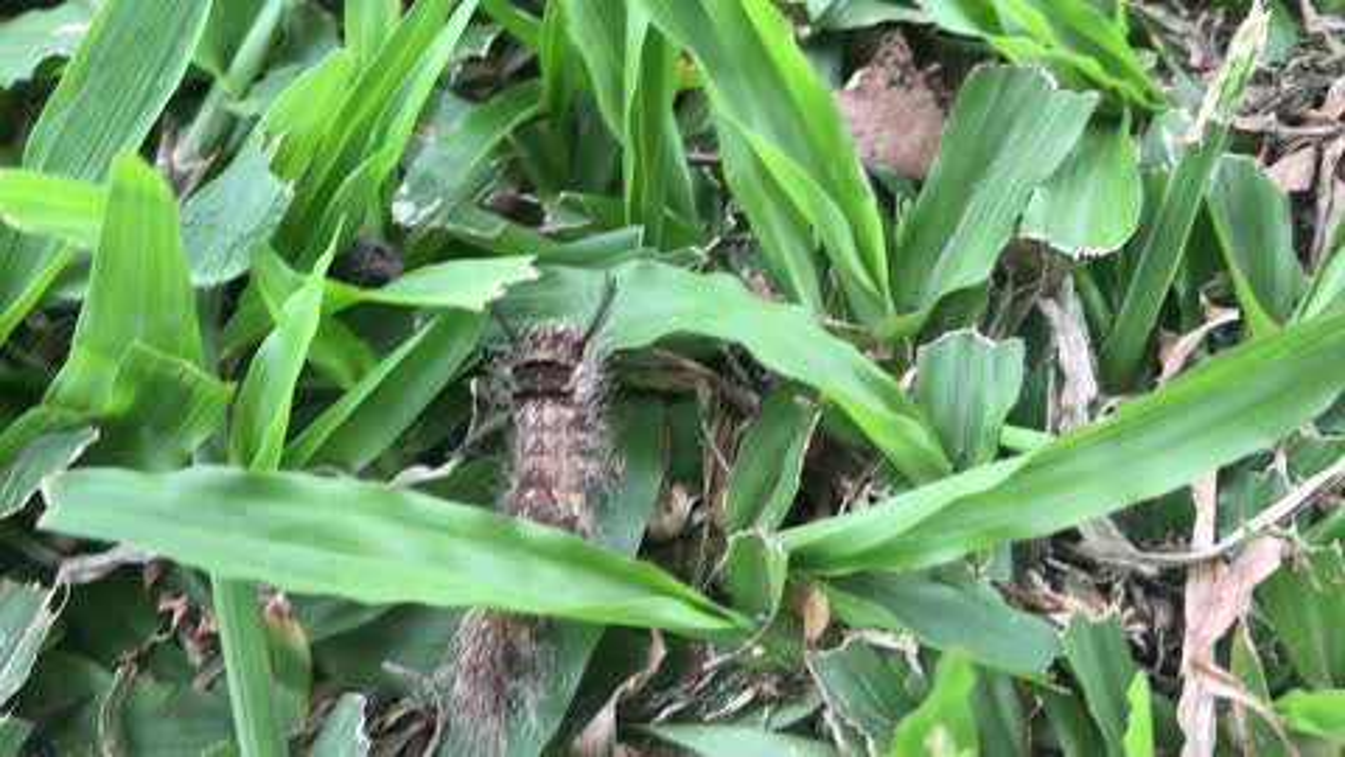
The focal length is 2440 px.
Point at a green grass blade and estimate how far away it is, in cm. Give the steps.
Position in the image: (357, 545)
Opposite edges: (49, 489), (738, 618)
Size in pixels = √((738 − 49)² + (618 − 489)²) = 701 px
Physical size ≈ 7.0 cm
Distance = focal length × physical size ÷ size in pixels = 2440 × 7.0 ÷ 701 = 24.4 cm
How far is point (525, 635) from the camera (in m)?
0.26
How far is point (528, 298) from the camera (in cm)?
28.1
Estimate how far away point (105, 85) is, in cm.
28.1
